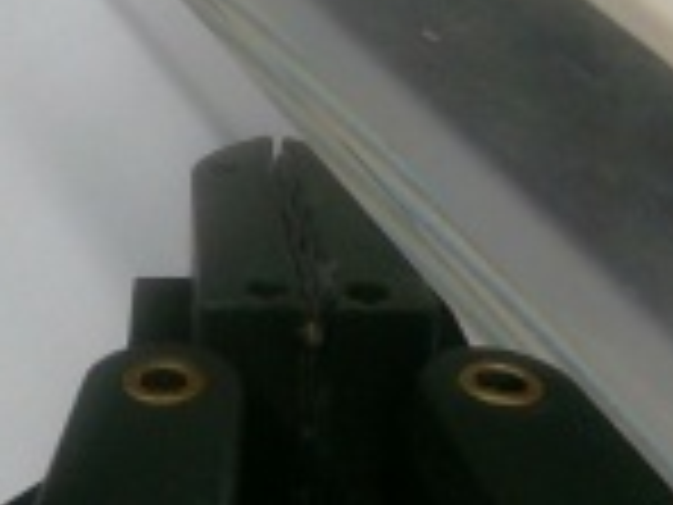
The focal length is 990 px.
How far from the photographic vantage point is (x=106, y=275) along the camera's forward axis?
208mm

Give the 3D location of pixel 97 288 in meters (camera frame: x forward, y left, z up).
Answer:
(0.206, 0.051, -0.008)

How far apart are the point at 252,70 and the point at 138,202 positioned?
0.148 ft

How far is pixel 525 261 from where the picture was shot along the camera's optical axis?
0.216 metres

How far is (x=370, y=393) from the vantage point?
82 millimetres

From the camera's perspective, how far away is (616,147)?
0.768 ft

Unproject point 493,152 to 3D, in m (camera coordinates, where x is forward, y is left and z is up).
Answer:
(0.230, -0.034, 0.023)

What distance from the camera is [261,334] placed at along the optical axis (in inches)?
3.16

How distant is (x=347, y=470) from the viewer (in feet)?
0.273

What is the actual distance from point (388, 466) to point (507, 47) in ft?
0.594

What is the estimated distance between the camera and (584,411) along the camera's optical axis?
74mm

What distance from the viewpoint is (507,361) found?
3.12 inches

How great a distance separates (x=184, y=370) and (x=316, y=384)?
1.2 centimetres

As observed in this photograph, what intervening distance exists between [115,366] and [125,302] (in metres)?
0.133

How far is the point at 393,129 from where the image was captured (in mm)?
230

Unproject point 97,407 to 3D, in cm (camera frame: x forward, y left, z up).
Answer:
(7.0, 1.7, -1.1)
